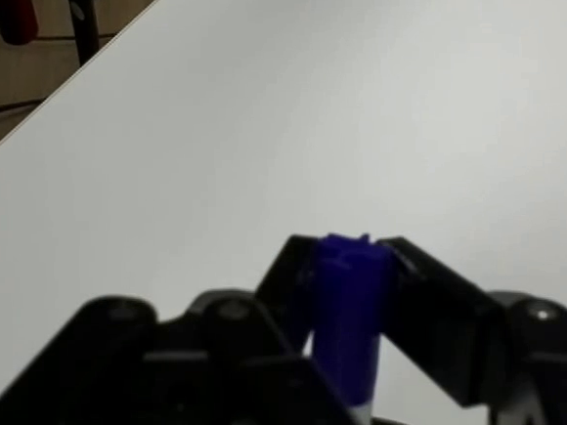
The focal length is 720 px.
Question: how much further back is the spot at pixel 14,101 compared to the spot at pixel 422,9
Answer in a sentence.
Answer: The spot at pixel 14,101 is farther from the camera than the spot at pixel 422,9 by 931 mm.

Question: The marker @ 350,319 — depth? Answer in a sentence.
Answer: In this image, the depth of the marker @ 350,319 is roughly 161 mm.

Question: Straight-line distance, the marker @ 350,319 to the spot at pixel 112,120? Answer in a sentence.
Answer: Taking depth into account, the marker @ 350,319 and the spot at pixel 112,120 are 236 mm apart.

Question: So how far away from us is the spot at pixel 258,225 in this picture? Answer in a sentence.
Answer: The z-distance from the camera to the spot at pixel 258,225 is 339 mm.

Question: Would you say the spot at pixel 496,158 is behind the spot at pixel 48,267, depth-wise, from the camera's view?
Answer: yes

